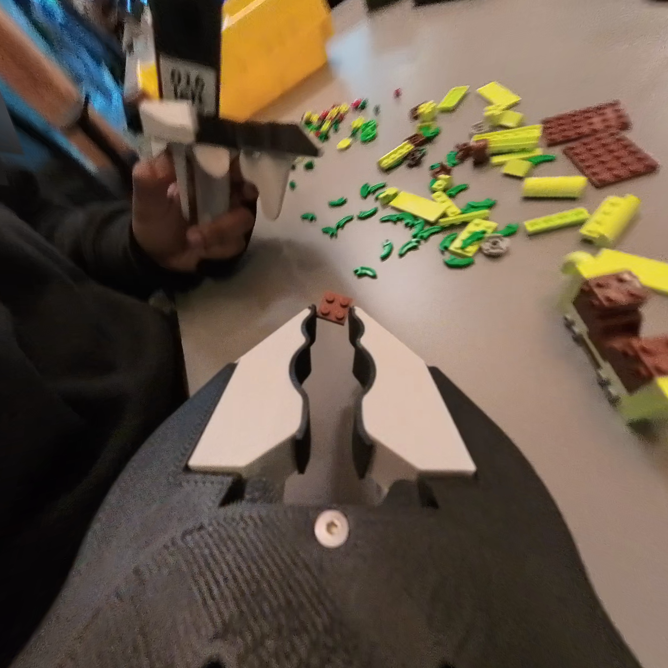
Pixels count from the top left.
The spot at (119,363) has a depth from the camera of 21 cm.
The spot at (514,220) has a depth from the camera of 19 cm.
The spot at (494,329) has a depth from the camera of 16 cm.
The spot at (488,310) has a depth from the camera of 17 cm.
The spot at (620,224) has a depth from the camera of 16 cm.
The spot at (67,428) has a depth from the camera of 16 cm.
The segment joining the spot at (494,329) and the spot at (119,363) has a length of 26 cm.
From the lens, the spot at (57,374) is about 19 cm away.
